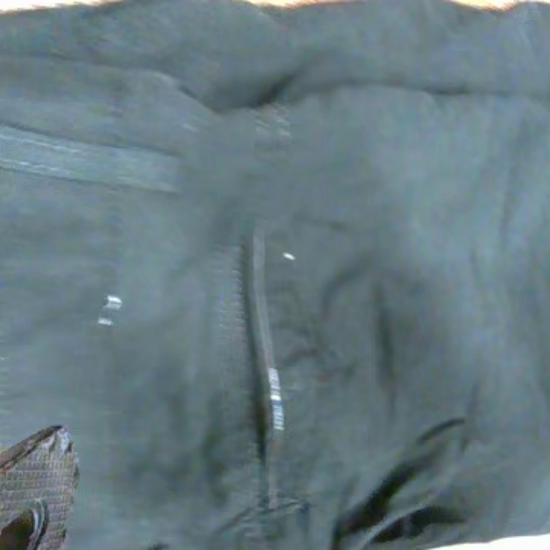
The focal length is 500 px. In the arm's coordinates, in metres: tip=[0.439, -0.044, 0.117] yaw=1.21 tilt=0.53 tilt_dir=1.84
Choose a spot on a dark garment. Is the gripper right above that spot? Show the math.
Dark garment: pixel (381, 223)
Spot straight below the gripper: (184, 309)
Offset right in the image ~ 0.096 m
Offset up in the image ~ 0.036 m
Image right, in the arm's axes = (cos(yaw), sin(yaw)) = (cos(1.21), sin(1.21)) = (0.353, 0.936)
Image up, in the arm's axes = (-sin(yaw), cos(yaw)) = (-0.936, 0.353)
Move = offset right * image right + offset up * image up = 0.096 * (0.353, 0.936) + 0.036 * (-0.936, 0.353) = (0.000, 0.103) m
Goal = tip + move = (0.439, -0.044) + (0.000, 0.103) = (0.439, 0.059) m
Distance to move = sqrt(0.000**2 + 0.103**2) = 0.103 m
Lined up (within 0.02 m)? 0.103 >= 0.02, so no
